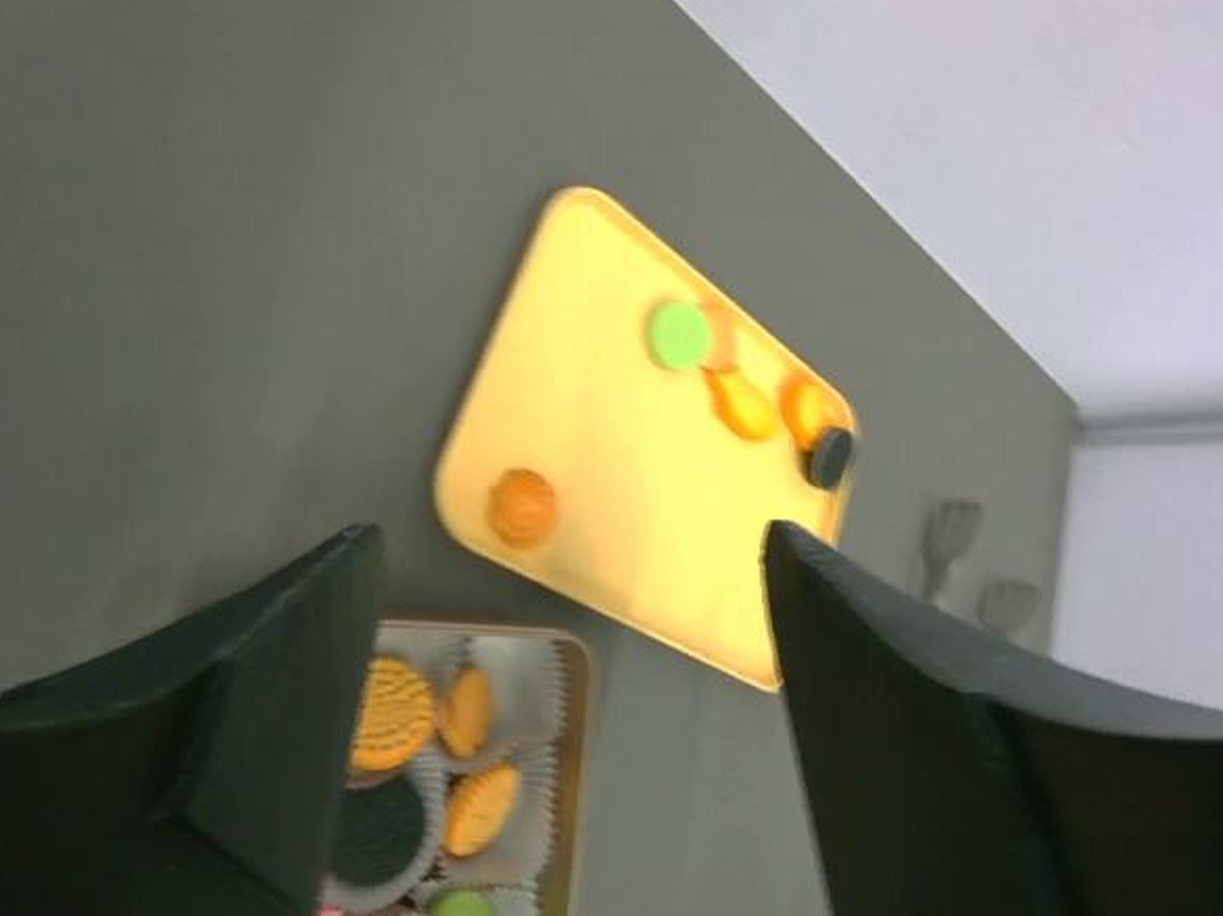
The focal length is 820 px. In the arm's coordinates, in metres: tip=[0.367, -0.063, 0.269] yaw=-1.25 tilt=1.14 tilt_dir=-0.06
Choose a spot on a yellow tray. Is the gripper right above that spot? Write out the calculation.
Yellow tray: pixel (668, 499)
Going straight down, the gripper lands at: (211, 545)
Offset right in the picture ≈ 0.266 m
Offset up in the picture ≈ 0.027 m
Picture right, in the arm's axes = (cos(yaw), sin(yaw)) = (cos(-1.25), sin(-1.25)) = (0.315, -0.949)
Picture up, in the arm's axes = (-sin(yaw), cos(yaw)) = (0.949, 0.315)
Move = offset right × picture right + offset up × picture up = 0.266 × (0.315, -0.949) + 0.027 × (0.949, 0.315) = (0.109, -0.244) m
Target = tip + move = (0.367, -0.063) + (0.109, -0.244) = (0.476, -0.307) m
Distance to move = √(0.109² + (-0.244)²) = 0.267 m
Lined up (within 0.02 m)? 0.267 ≥ 0.02, so no
